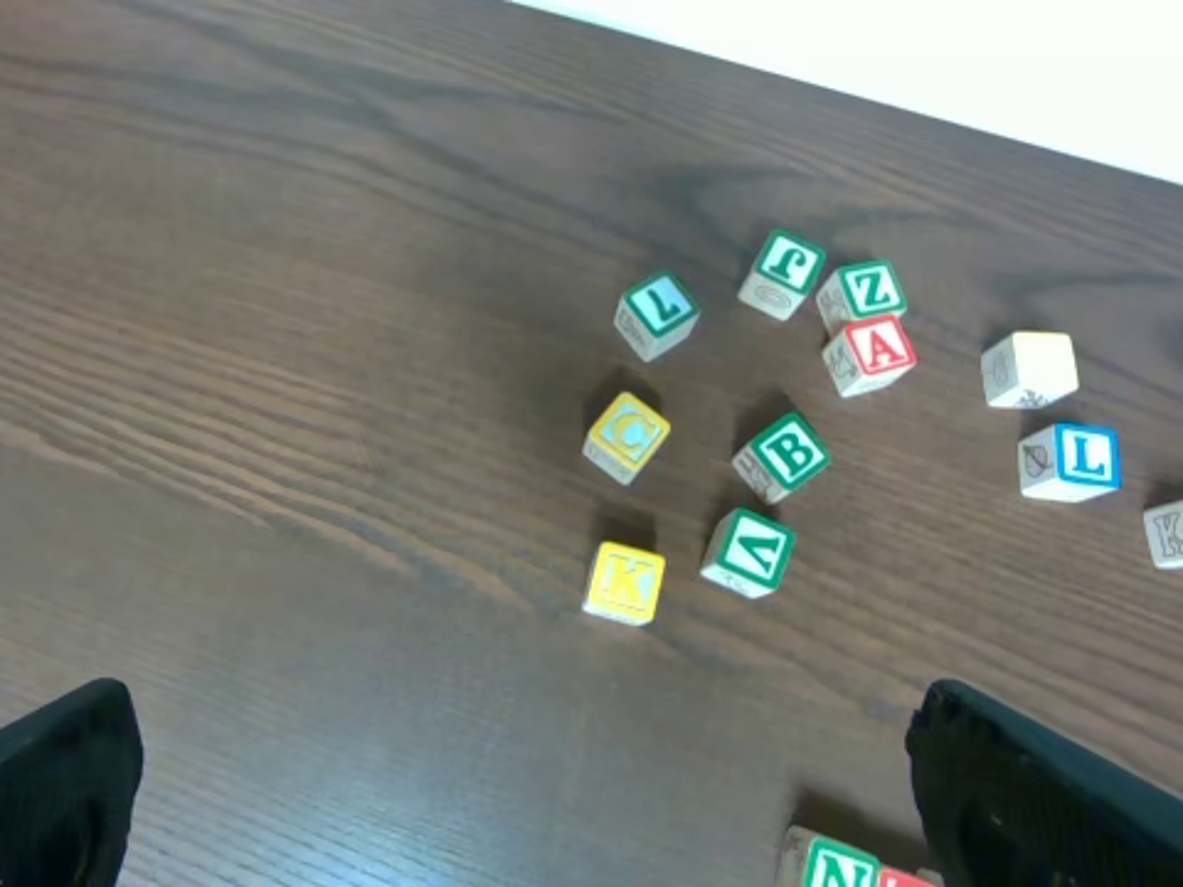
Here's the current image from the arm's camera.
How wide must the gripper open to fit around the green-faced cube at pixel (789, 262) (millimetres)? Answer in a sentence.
The estimated width of the green-faced cube at pixel (789, 262) is 32 mm.
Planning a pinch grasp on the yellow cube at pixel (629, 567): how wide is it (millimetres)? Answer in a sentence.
A gripper closing on the yellow cube at pixel (629, 567) needs an opening of about 32 mm.
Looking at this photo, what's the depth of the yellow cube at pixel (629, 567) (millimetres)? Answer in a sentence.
From the lens, the yellow cube at pixel (629, 567) is about 363 mm away.
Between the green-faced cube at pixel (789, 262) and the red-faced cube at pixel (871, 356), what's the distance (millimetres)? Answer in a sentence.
The distance separating the green-faced cube at pixel (789, 262) and the red-faced cube at pixel (871, 356) is roughly 63 mm.
